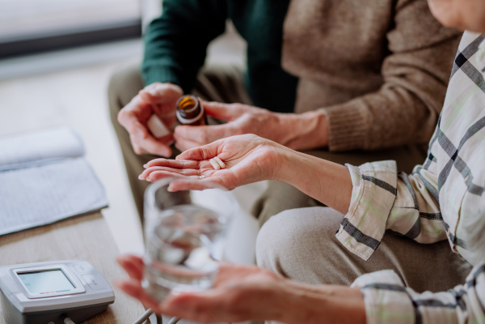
the glass of water at x=184, y=236 longest visible dimension	0.12 m
the pill bottle at x=191, y=111 distance from lens	0.84 m
grip width for the pill bottle at x=191, y=111	0.05 m
the glass of water at x=184, y=236 width	0.08 m
